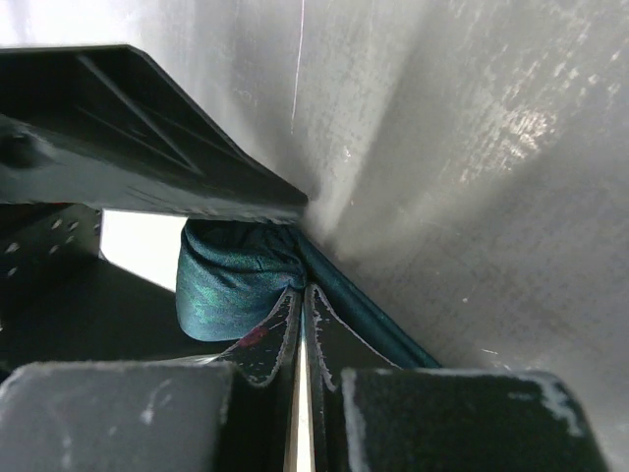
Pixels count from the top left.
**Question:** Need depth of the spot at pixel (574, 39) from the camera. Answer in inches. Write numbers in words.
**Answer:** Three inches.

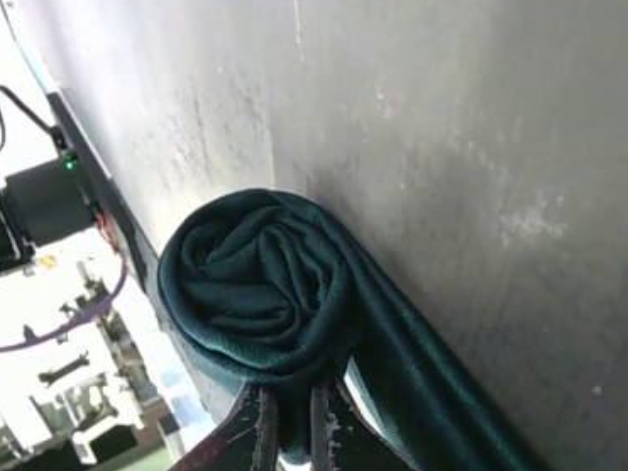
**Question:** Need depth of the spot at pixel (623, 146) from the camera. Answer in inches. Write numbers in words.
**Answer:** Three inches.

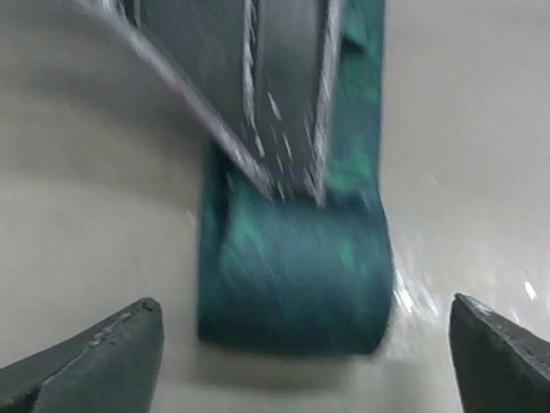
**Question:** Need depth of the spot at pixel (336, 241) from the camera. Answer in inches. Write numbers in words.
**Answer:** Six inches.

